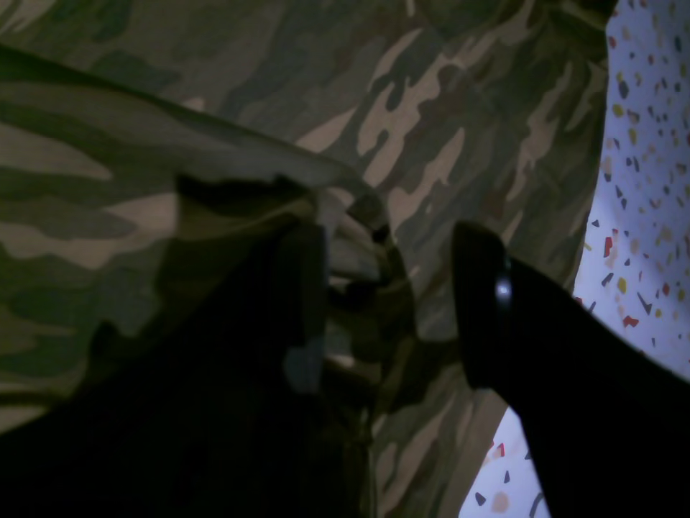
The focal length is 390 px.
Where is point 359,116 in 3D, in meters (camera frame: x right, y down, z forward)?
(0.007, -0.065, 0.181)

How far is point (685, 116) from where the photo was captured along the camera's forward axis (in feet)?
1.06

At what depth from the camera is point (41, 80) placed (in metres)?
0.13

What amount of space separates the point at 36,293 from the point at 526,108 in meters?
0.24

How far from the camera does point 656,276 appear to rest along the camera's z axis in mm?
284

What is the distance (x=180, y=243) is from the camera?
0.13m

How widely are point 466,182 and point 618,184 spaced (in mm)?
147

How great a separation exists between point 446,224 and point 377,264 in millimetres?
45

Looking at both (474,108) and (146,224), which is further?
(474,108)

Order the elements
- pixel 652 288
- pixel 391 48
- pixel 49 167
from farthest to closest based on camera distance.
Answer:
pixel 652 288 > pixel 391 48 > pixel 49 167

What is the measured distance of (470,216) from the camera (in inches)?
8.04

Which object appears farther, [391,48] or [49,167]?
[391,48]

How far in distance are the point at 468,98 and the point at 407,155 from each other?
0.179 feet

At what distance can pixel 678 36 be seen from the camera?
1.056 ft

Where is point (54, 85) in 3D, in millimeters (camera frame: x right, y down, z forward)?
(-91, -55, 133)

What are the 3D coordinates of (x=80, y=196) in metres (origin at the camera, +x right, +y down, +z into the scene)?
(-0.084, -0.020, 0.135)

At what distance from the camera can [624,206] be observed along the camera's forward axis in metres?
0.27

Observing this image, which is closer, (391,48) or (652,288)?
(391,48)

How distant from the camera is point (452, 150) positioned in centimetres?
20.2

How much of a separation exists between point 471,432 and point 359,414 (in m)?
0.07

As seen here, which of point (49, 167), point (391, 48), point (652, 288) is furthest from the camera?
point (652, 288)

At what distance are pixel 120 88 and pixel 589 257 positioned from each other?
0.27 metres

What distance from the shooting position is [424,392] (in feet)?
0.62
